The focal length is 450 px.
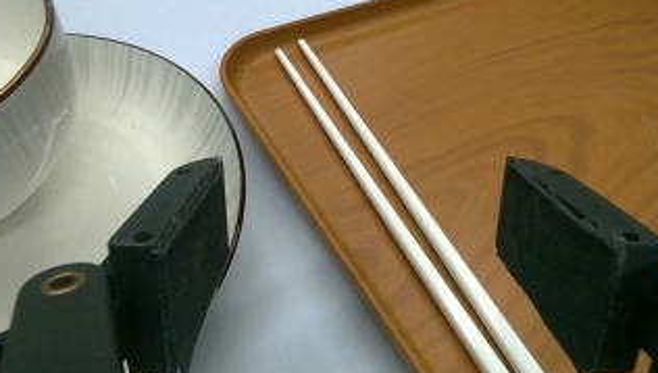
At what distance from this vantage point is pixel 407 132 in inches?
8.41

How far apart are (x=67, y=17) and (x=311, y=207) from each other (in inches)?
7.67

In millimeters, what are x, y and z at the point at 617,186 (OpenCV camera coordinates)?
(129, 0, 205)

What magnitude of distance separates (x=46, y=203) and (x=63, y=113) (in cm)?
4.7

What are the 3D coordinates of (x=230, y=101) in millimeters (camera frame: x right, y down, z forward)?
(-46, -39, 205)

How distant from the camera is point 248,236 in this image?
0.579 feet

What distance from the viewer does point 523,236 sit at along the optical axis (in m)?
0.095

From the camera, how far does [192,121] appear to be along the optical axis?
0.183 meters

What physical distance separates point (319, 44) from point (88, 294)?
0.688 feet

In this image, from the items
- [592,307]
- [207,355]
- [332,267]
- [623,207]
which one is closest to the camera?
[592,307]

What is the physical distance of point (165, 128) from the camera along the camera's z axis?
0.623 feet

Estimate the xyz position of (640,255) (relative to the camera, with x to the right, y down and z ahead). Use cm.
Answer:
(4.7, 1.0, 6.9)

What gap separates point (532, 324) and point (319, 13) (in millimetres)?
205

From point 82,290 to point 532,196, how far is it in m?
0.081

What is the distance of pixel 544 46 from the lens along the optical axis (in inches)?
10.54

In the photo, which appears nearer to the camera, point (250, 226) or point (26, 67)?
point (26, 67)

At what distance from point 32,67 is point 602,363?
14.6 cm

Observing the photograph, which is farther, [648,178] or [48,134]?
[648,178]

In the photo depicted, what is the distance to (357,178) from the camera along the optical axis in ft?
0.631

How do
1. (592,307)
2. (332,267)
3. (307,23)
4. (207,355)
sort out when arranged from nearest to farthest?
1. (592,307)
2. (207,355)
3. (332,267)
4. (307,23)

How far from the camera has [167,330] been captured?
0.234 ft

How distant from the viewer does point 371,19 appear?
0.870 ft

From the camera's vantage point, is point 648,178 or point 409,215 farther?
point 648,178
